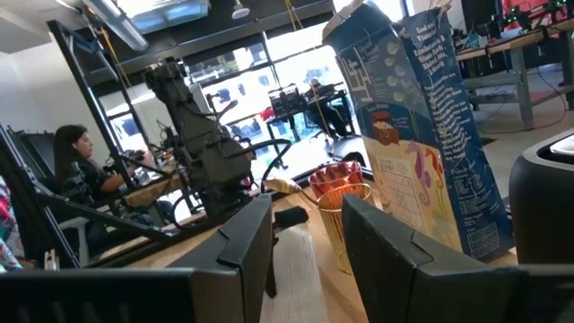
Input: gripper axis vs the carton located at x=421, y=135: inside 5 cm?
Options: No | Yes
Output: No
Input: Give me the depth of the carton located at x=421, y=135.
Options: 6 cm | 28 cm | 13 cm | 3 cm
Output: 28 cm
